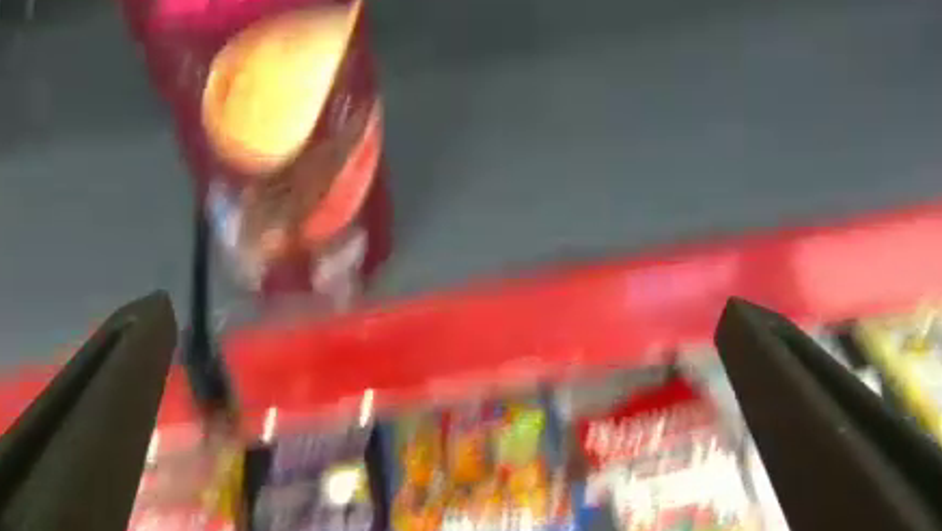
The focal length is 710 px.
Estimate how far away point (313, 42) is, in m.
0.17
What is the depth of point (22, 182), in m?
0.30
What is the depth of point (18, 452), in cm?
8.6
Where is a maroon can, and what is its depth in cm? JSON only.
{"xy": [248, 18], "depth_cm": 16.4}
